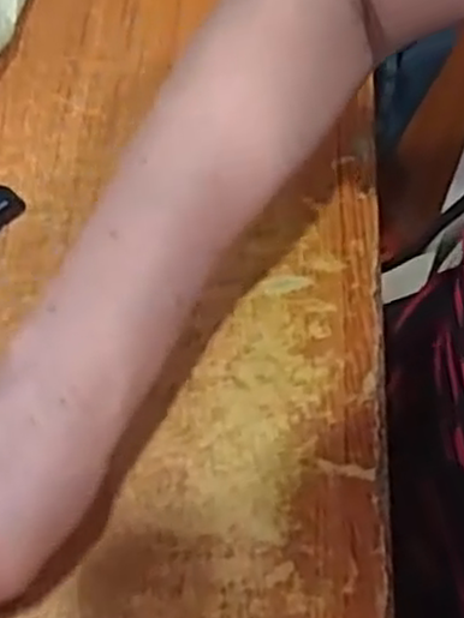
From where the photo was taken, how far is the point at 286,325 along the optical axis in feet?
1.488

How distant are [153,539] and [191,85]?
0.198 meters

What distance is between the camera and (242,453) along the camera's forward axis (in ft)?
1.380

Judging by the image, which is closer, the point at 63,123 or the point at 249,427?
the point at 249,427

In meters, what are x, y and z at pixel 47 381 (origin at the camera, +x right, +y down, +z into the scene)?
(-0.069, 0.026, 0.341)

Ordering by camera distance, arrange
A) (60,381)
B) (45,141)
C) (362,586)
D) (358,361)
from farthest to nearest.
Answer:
1. (45,141)
2. (358,361)
3. (362,586)
4. (60,381)

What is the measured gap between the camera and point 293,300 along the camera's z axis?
460mm

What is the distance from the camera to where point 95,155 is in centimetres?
50.5

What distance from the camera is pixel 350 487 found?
1.354 feet

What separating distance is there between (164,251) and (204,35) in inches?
3.86

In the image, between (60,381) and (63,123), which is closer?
(60,381)

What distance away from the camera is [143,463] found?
41.8 cm

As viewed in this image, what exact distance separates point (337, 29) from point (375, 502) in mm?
210

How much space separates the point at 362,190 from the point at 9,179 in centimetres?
19.8

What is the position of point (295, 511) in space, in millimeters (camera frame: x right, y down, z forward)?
(29, 90, 408)

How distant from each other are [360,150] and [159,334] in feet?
0.709

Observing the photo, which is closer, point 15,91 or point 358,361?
point 358,361

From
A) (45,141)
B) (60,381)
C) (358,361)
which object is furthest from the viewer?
(45,141)

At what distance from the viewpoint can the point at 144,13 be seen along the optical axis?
555mm

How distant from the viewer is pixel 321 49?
1.155 feet

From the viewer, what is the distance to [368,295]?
0.460 m

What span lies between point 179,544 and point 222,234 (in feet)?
0.462

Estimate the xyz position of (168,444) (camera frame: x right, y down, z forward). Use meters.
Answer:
(-0.029, 0.062, 0.423)
